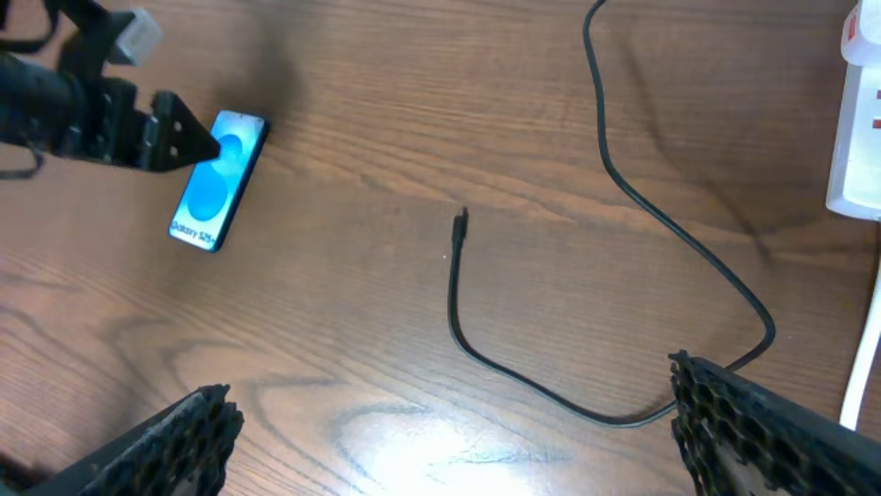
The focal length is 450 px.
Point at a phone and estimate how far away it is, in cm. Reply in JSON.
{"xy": [218, 179], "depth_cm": 48.5}
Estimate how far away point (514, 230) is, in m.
0.385
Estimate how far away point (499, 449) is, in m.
0.350
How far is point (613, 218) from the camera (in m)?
0.363
